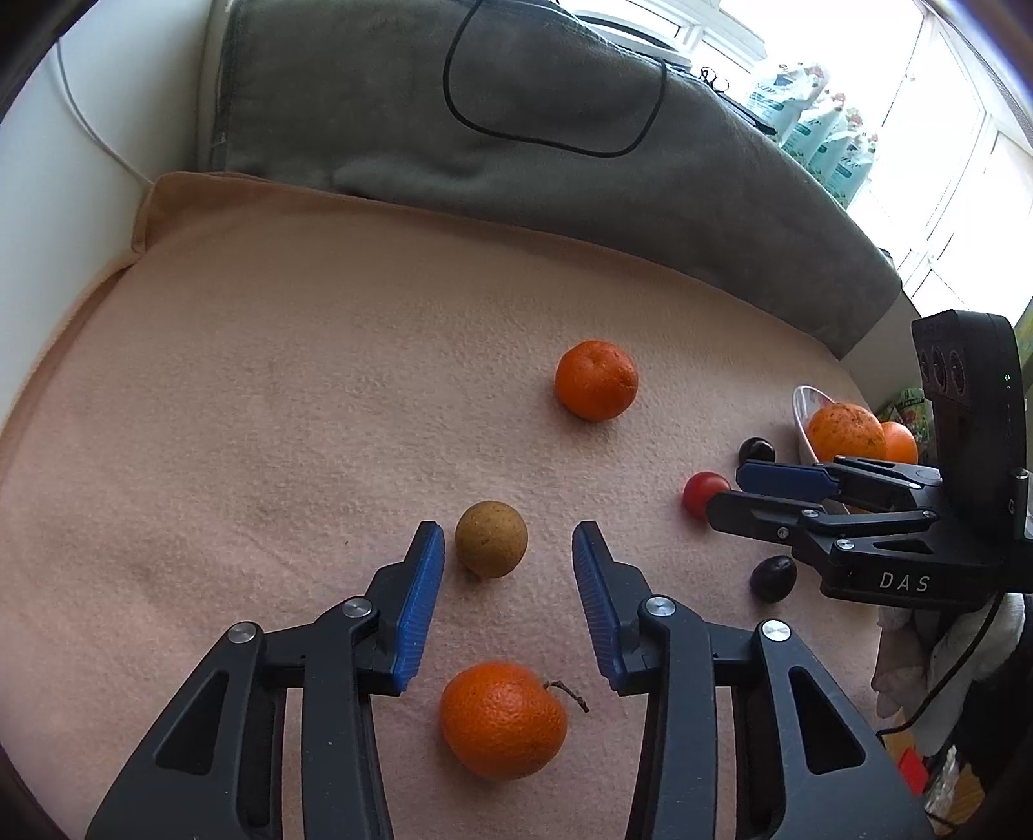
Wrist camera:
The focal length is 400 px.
Q: what's the real distance the small brown fruit at (492, 537) to the stemmed mandarin at (502, 718)
A. 56 mm
B. 26 mm
C. 6 mm
D. 12 mm
A: A
Q: Tell me if the small brown fruit would slide into a 50 mm opening without touching the sides.
A. Yes
B. No
A: A
Q: Is it the peach blanket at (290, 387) or the small brown fruit that's closer to the camera?
A. the small brown fruit
B. the peach blanket
A: A
